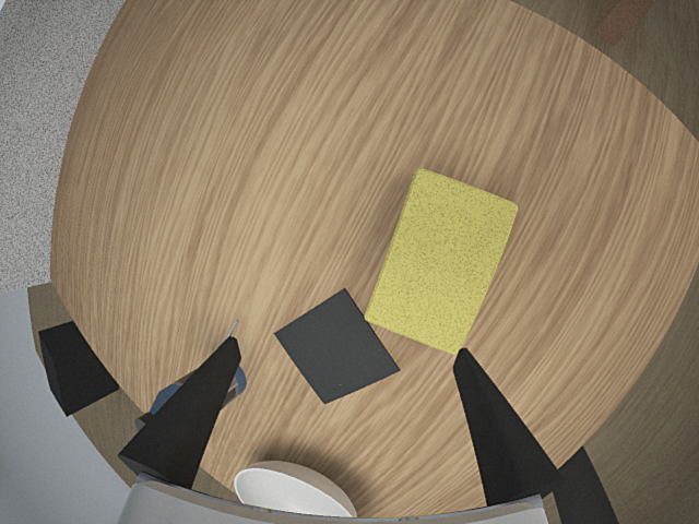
Q: What's the distance to the spot at pixel 145,123 from the camera position?
A: 28.7 centimeters
Q: What's the distance to the tile at 336,348 from the camera position?
A: 24.7 centimeters
Q: What's the distance to the bowl at 292,490 from the camera position?
A: 29.6 centimeters
Q: What's the distance to the sponge at 440,261 from the camera position?
A: 19.0 centimeters
Q: What's the distance to the spot at pixel 330,340 from the camera position?
A: 24.8 centimeters
